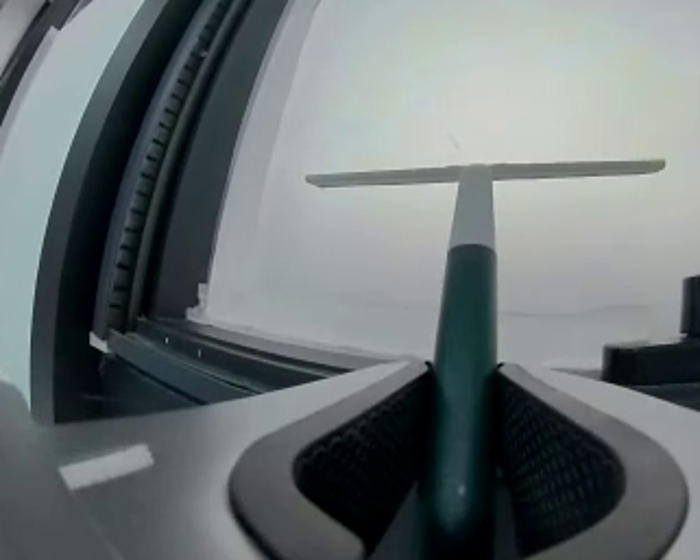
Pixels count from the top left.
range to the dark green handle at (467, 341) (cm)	10
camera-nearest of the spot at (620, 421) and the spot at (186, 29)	spot at (620, 421)
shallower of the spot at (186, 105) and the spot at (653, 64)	spot at (653, 64)
